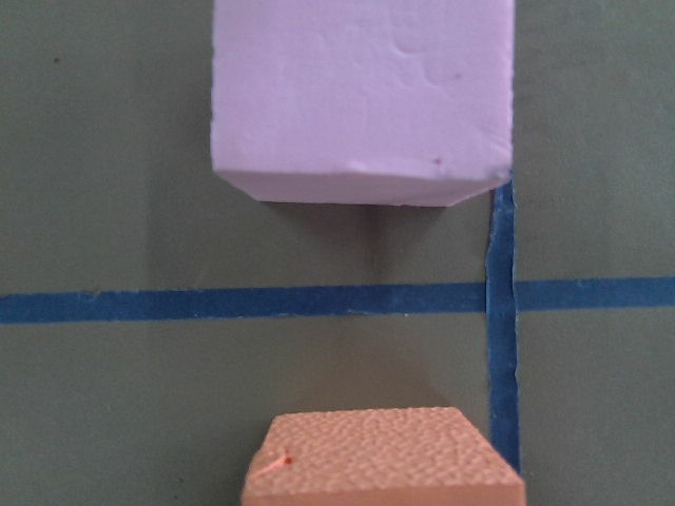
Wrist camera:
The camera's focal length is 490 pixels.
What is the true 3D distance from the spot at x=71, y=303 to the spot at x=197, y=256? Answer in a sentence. I get 0.04 metres.
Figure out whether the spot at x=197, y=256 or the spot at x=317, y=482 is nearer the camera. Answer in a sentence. That would be the spot at x=317, y=482.
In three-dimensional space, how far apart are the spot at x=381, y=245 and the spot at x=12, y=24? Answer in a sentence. That's roughly 0.14 metres.
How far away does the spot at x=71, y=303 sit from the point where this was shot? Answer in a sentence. The depth is 0.16 metres.
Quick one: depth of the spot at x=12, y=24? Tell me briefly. 0.16 metres or so.
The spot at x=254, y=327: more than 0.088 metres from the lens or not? Yep
